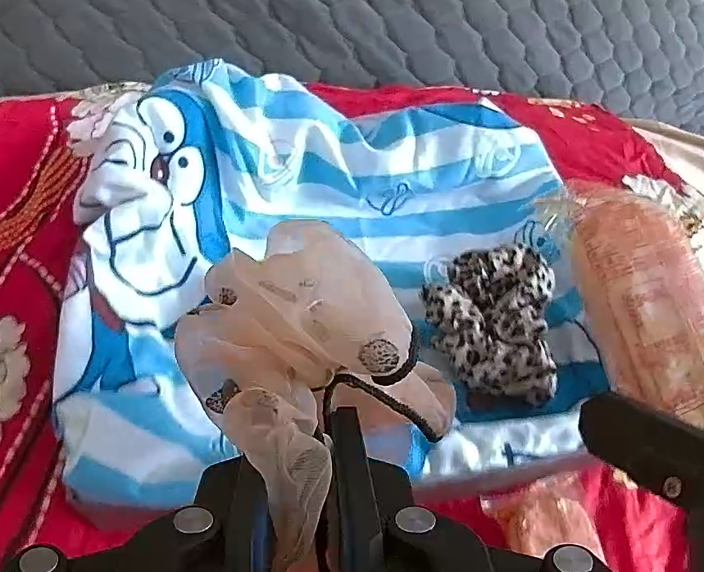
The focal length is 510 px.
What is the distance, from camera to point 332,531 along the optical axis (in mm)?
87

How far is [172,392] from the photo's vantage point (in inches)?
8.40

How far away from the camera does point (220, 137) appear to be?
0.29 metres

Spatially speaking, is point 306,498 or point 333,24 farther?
point 333,24

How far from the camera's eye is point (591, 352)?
268mm

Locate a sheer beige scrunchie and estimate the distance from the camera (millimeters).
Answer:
[302,320], 109 millimeters

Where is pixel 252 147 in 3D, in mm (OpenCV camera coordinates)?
(-59, -83, 293)

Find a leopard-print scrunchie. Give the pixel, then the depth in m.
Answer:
[490,320], 0.263 m

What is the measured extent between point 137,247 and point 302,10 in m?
0.39

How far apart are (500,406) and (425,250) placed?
0.395 feet

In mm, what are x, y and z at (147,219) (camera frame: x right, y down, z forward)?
(-95, -32, 222)

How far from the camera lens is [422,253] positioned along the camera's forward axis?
331 millimetres

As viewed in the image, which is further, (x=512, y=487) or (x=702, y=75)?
(x=702, y=75)

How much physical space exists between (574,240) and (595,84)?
2.124 ft

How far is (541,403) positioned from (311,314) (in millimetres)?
165

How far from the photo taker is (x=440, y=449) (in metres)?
0.20

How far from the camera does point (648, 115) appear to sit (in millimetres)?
706

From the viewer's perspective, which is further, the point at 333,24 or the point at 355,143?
the point at 333,24

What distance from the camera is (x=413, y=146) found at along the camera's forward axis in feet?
1.06

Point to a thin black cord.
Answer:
(382, 396)
